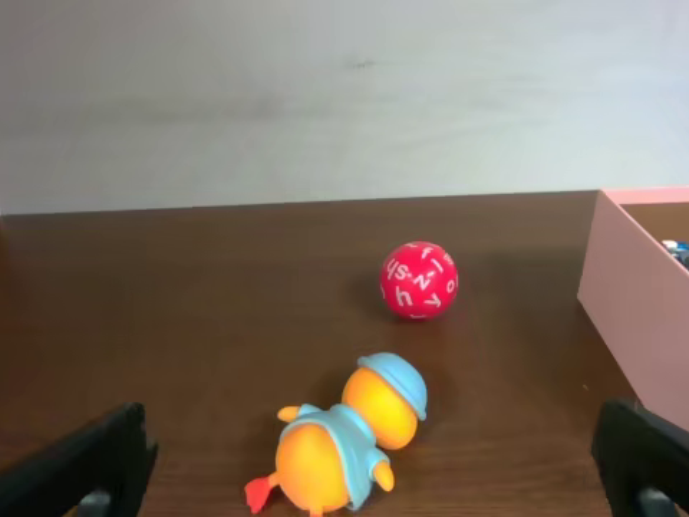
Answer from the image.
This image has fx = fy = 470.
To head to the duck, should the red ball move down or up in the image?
down
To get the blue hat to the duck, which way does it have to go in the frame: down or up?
down
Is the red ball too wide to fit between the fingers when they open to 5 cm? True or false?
true
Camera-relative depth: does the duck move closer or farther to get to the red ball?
farther
